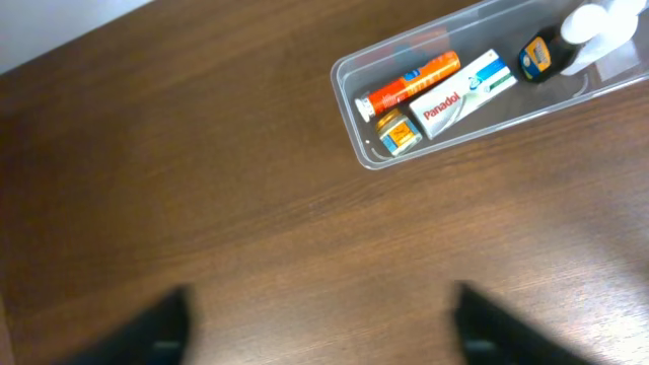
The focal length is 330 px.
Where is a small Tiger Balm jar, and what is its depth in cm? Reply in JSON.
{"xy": [400, 135], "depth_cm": 41.9}
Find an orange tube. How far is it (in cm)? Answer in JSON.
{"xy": [424, 76], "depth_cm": 42.0}
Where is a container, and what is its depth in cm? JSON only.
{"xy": [497, 24], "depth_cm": 40.1}
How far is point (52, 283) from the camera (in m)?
0.54
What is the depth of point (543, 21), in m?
0.42
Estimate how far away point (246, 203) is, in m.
0.49
